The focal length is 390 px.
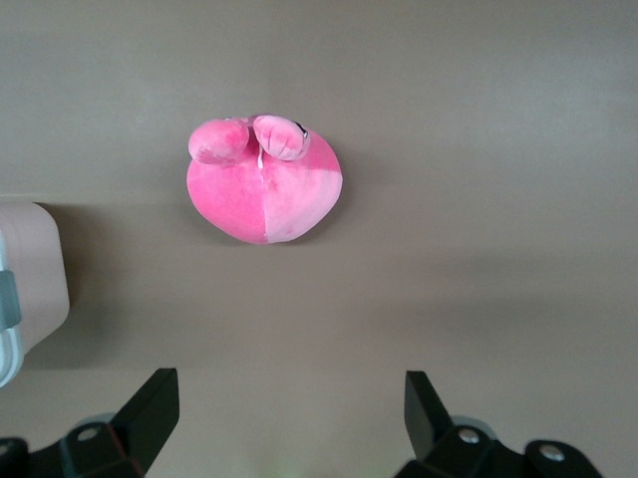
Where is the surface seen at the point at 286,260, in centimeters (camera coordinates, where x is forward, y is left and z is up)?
(56.5, 5.1, -2.9)

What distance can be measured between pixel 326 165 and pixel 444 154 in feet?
0.618

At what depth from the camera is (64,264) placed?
1.846 feet

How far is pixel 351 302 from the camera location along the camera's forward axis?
578 mm

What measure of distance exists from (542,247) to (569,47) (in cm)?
27.4

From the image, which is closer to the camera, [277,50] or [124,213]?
[277,50]

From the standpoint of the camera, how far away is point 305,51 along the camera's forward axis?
1.673ft

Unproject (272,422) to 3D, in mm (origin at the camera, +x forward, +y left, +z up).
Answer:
(617, 79, -293)

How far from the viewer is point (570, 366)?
600 mm

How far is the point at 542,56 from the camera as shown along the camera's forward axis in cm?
51.2

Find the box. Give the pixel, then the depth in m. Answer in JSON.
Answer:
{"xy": [11, 319], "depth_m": 0.426}

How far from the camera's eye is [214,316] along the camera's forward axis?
1.906ft

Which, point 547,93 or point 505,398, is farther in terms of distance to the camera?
point 505,398

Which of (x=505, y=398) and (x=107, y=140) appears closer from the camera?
(x=107, y=140)

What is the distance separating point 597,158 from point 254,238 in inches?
19.23

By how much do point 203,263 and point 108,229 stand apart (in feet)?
0.477

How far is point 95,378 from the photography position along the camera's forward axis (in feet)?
1.969

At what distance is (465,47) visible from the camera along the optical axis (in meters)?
0.510
